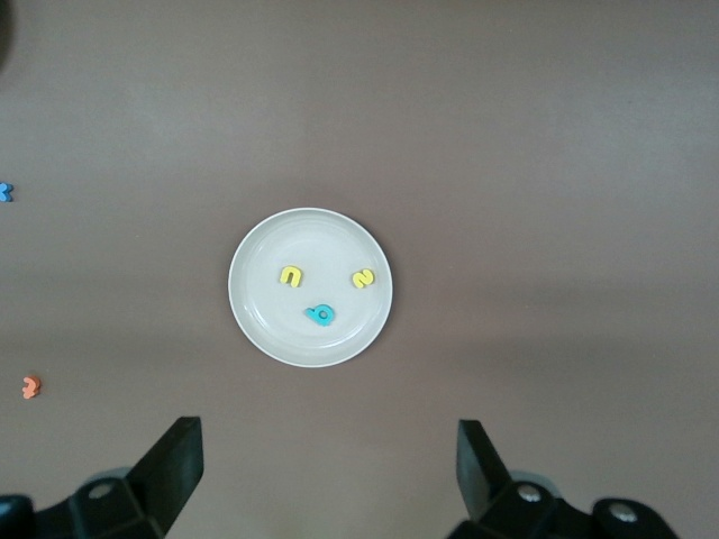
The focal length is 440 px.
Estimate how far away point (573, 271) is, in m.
0.538
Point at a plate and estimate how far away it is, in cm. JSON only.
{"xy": [310, 277], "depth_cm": 54.5}
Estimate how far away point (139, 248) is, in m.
0.550
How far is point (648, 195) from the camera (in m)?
0.518
